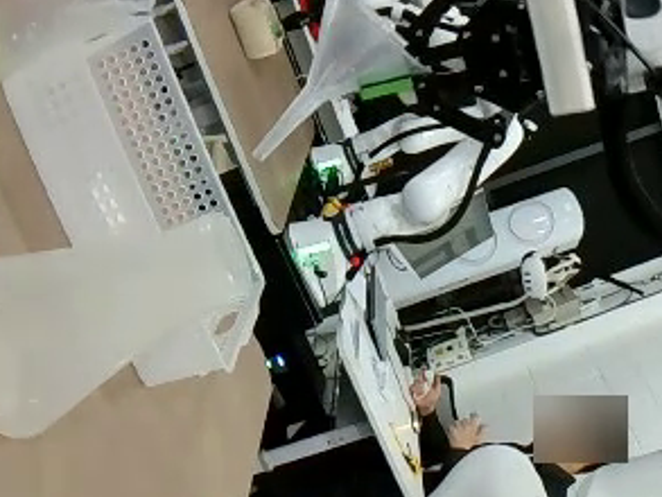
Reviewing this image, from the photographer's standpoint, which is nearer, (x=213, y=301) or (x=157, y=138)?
(x=213, y=301)

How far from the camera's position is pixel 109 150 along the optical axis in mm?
588

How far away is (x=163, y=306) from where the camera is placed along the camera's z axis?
0.41 m

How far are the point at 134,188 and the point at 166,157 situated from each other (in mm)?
95

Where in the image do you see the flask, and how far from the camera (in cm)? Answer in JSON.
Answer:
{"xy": [75, 333], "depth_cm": 42.2}

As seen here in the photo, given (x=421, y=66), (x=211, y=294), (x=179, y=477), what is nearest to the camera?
(x=211, y=294)

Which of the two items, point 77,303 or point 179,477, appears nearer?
point 77,303

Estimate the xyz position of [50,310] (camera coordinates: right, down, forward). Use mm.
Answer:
(-150, 31, 419)

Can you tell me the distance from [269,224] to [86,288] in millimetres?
1443

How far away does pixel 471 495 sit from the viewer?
0.85 metres

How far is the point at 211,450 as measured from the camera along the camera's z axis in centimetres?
72.5

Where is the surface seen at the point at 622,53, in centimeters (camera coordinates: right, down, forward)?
(17.6, -12.3, 47.4)

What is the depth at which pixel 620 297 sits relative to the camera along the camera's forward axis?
4863 mm

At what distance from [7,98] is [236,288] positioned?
0.29m

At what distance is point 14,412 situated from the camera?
434 mm

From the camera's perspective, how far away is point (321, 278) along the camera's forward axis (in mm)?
2014

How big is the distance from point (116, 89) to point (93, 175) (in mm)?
68

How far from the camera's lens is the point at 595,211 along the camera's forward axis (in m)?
4.67
